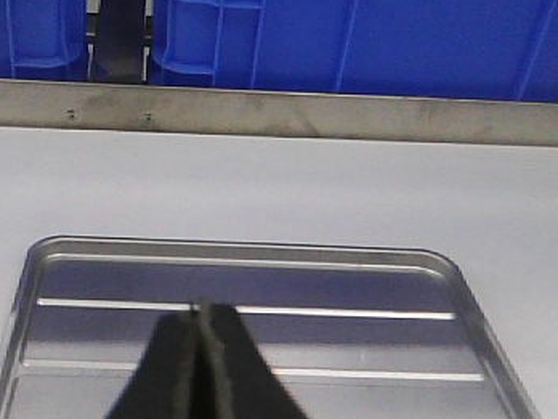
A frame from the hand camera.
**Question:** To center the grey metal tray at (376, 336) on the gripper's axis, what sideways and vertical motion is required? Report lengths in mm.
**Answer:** 91 to the right, 154 down

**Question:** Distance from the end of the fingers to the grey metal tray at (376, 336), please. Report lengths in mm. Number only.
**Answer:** 302

